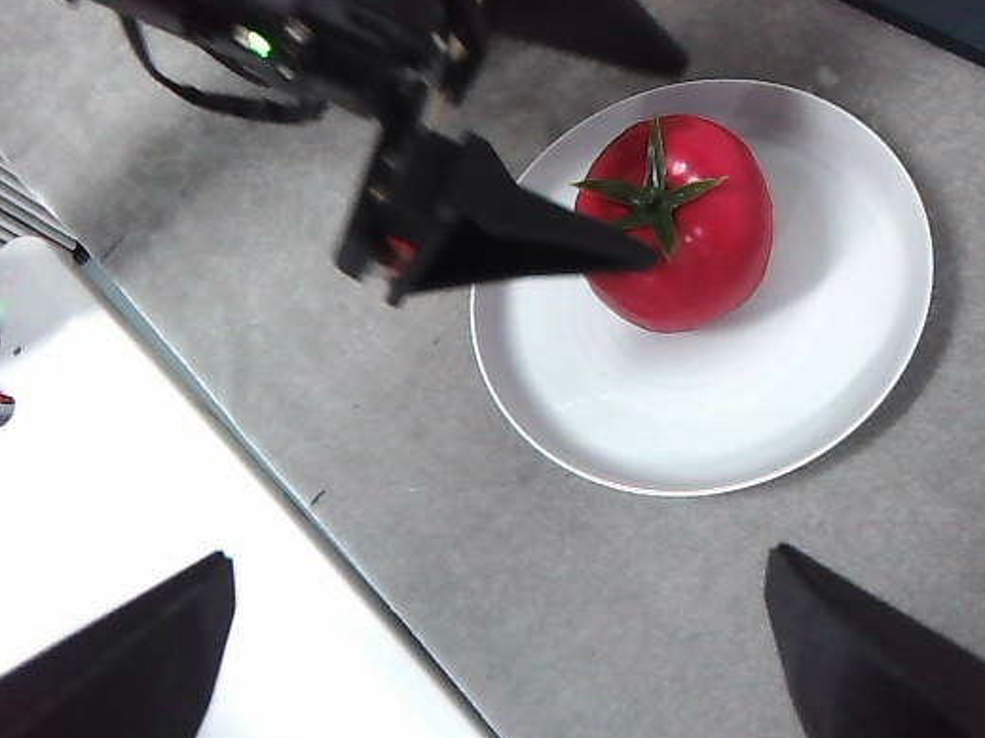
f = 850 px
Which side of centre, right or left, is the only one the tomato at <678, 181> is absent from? left
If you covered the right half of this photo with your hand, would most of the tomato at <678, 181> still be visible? no
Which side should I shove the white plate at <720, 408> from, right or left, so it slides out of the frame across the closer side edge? left
